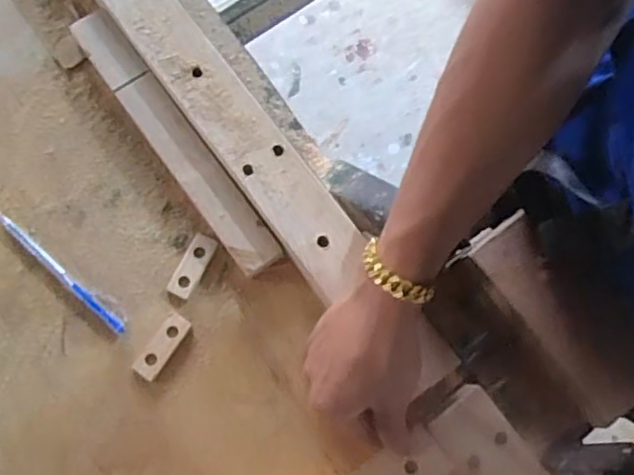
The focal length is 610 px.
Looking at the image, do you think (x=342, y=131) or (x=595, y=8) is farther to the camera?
(x=342, y=131)

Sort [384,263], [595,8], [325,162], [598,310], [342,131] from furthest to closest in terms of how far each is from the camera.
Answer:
[342,131] > [325,162] > [598,310] > [384,263] > [595,8]

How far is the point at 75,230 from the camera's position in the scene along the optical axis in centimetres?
48.0

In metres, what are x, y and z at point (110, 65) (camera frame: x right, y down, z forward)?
(-0.167, -0.139, 0.490)

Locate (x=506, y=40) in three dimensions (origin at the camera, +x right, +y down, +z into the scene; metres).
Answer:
(0.095, -0.099, 0.306)

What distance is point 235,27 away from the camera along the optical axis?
60.7cm

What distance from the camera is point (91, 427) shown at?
0.446 m

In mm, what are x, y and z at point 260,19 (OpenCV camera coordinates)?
(-57, -219, 613)

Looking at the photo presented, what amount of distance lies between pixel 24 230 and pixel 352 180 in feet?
0.859

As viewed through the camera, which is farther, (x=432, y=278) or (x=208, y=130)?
(x=208, y=130)

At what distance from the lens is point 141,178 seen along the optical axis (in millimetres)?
495

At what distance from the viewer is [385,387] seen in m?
0.377

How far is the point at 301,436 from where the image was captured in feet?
1.495

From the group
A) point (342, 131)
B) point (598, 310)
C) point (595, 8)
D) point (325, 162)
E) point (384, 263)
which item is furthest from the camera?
point (342, 131)

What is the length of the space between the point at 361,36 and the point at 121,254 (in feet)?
3.411

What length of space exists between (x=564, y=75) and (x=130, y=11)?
341 millimetres

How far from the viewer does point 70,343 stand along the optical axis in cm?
45.8

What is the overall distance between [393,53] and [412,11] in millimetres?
116

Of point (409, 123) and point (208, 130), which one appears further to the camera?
point (409, 123)

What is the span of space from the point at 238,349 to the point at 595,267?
0.866ft

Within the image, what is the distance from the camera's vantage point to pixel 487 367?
19.68 inches

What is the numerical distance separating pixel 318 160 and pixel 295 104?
0.822 meters

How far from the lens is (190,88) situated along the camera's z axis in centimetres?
47.7
